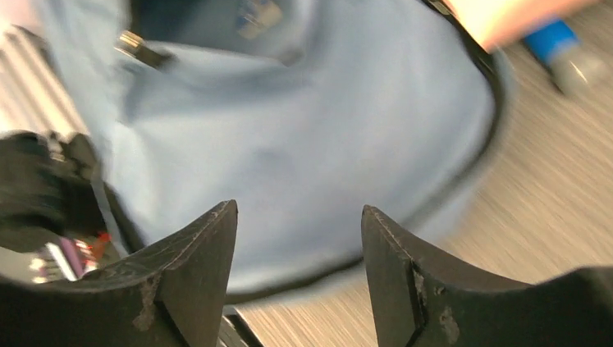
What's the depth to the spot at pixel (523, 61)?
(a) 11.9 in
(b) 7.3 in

(a) 11.9 in

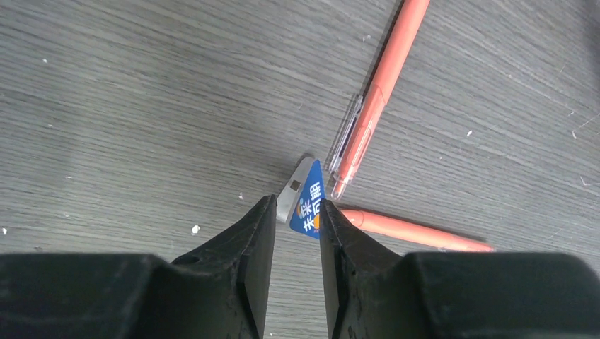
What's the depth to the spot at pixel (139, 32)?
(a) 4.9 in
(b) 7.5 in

(a) 4.9 in

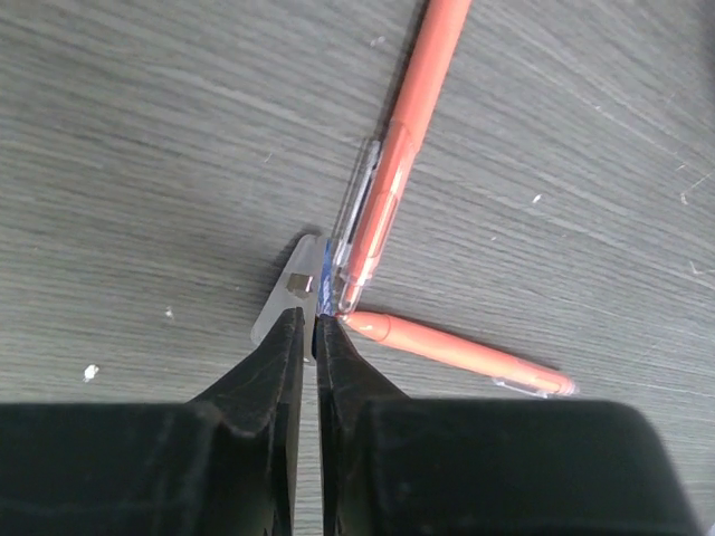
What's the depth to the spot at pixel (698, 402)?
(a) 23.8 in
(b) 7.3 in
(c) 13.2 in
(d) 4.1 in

(c) 13.2 in

